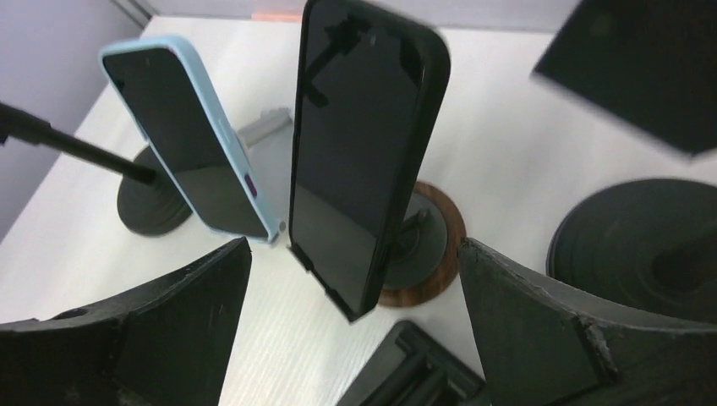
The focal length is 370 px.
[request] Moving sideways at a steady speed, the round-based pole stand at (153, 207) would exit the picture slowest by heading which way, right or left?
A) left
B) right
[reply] B
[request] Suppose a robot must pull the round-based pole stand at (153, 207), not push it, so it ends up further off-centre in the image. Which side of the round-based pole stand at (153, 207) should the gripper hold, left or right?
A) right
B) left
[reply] B
